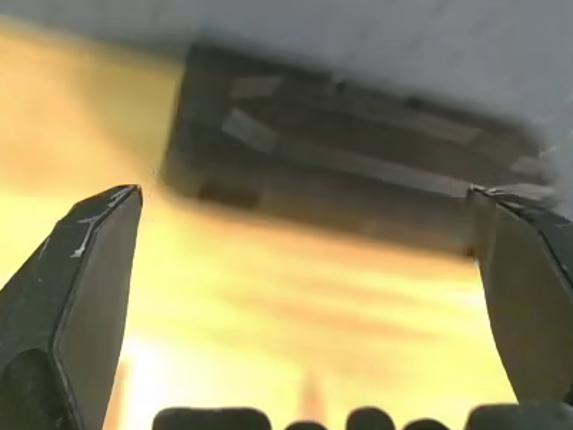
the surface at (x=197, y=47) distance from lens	254 mm
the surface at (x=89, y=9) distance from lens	247 mm
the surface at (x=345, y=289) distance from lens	262 mm
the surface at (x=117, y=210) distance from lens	111 mm
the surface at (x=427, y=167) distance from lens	268 mm
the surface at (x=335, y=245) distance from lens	271 mm
